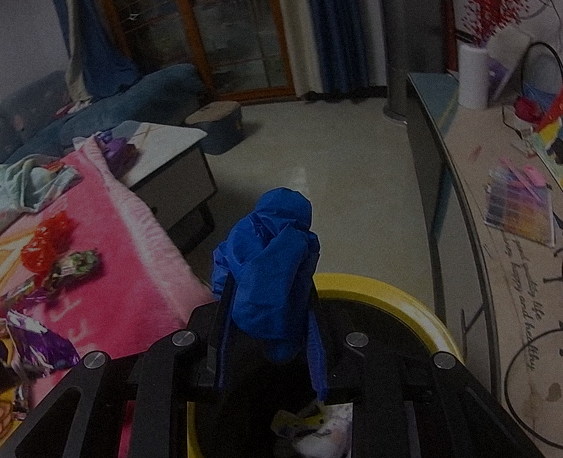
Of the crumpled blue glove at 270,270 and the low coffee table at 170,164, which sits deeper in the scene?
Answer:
The low coffee table
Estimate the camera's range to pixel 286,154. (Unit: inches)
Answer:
60.8 inches
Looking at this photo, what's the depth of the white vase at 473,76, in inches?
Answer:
24.9 inches
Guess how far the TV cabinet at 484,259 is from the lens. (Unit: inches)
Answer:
14.1 inches
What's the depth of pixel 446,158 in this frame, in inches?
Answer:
22.4 inches
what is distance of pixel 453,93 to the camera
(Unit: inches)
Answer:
31.4 inches
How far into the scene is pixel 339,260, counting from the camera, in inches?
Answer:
38.5 inches
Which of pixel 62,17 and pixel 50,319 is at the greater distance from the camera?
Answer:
Pixel 62,17
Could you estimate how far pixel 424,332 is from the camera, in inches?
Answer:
9.5 inches
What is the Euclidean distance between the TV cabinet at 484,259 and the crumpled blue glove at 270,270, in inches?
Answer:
15.9 inches
